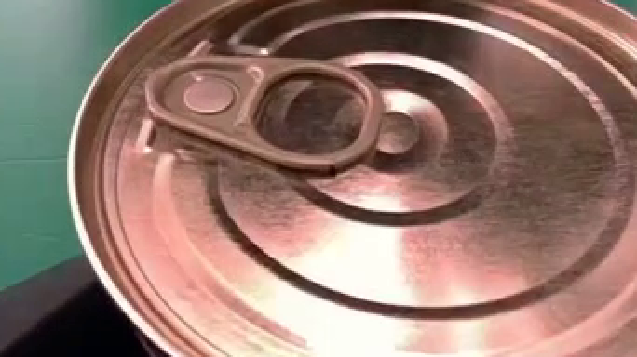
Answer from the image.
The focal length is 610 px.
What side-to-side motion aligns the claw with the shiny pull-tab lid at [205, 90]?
left by 29 millimetres
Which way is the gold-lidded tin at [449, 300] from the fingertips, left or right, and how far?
right by 2 millimetres
